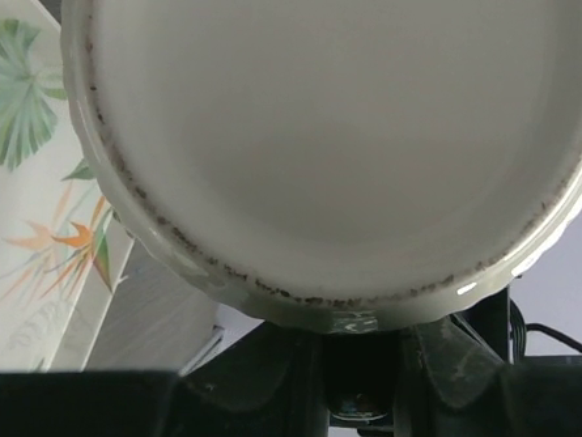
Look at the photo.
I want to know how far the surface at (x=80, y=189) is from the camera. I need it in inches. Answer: Somewhere near 13.7 inches.
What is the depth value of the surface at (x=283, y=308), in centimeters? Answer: Roughly 8.0 centimeters from the viewpoint.
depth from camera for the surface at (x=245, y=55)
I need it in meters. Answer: 0.080 meters.
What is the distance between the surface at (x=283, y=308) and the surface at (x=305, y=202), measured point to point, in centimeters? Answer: Best guess: 1.5 centimeters.
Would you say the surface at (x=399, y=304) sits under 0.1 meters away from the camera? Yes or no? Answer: yes
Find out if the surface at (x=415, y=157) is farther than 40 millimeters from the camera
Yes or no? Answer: yes
